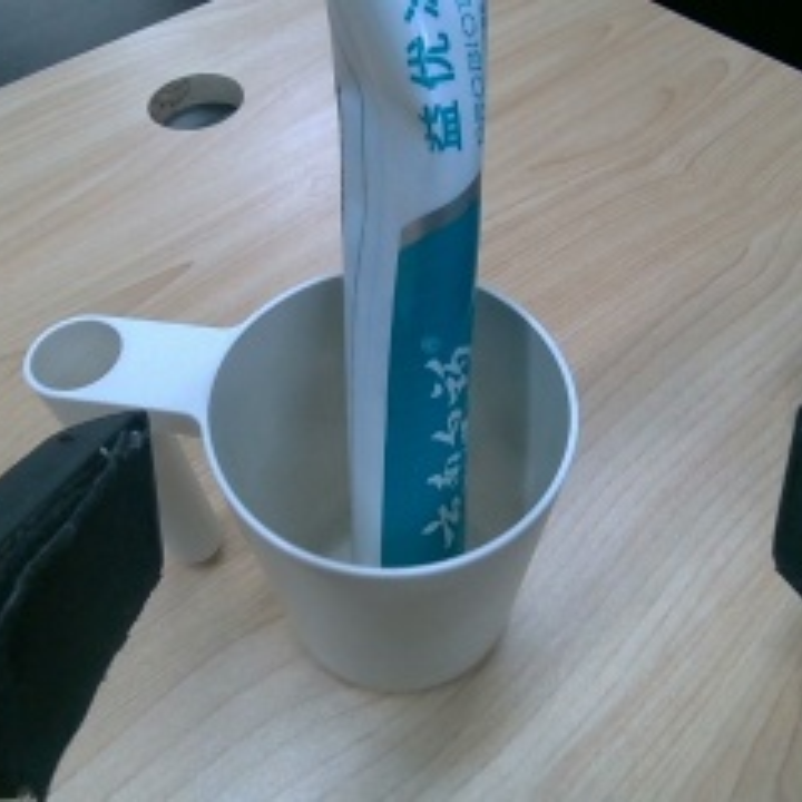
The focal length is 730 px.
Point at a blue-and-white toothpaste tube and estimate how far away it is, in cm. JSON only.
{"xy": [409, 252], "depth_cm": 12.9}
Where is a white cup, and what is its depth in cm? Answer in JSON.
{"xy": [402, 626], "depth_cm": 15.0}
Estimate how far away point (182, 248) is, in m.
0.31
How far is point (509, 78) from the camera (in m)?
0.38
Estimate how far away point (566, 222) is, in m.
0.31
